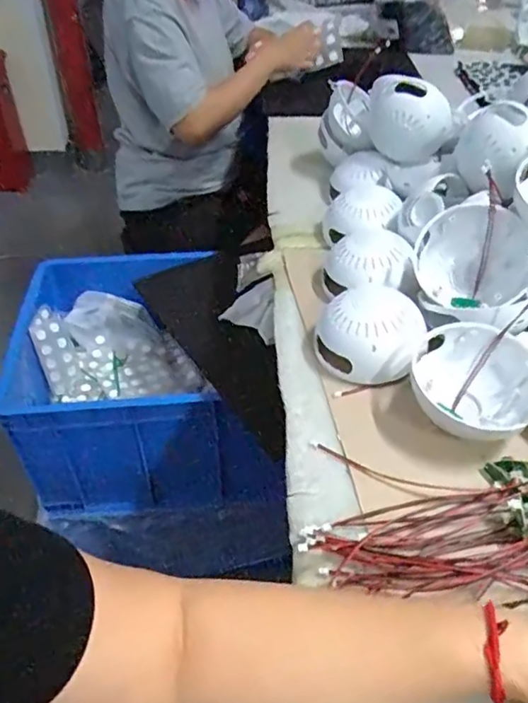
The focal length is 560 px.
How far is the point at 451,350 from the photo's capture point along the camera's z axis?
53.3 cm

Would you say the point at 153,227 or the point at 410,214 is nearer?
the point at 410,214

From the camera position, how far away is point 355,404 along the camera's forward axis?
0.533 m

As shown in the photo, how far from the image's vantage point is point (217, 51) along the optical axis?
1137 millimetres

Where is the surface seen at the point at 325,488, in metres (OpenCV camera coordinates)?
(0.051, 0.114, 0.470)

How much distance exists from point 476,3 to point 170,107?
1.176m

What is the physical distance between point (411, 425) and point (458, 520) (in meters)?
0.099

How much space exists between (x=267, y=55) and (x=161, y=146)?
29.7 centimetres

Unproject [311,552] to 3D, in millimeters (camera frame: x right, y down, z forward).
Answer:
(35, 151, 425)

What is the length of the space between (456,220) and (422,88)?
0.236 m

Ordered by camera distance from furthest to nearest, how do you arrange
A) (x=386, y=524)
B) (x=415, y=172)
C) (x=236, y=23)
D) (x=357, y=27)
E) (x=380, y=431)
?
(x=357, y=27) → (x=236, y=23) → (x=415, y=172) → (x=380, y=431) → (x=386, y=524)

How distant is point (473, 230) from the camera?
1.895ft

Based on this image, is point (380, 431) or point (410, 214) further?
point (410, 214)

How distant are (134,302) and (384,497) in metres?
0.788

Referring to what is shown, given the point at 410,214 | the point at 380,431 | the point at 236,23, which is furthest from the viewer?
the point at 236,23

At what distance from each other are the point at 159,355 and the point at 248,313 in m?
0.270

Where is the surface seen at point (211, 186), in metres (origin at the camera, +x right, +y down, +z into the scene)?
(-0.112, -0.350, 1.193)

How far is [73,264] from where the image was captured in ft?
3.455

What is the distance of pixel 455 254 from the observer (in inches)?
23.38

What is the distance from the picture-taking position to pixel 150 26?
799mm

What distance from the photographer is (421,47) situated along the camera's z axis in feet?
4.022

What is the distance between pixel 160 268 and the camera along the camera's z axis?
3.627 ft

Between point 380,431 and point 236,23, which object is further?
point 236,23
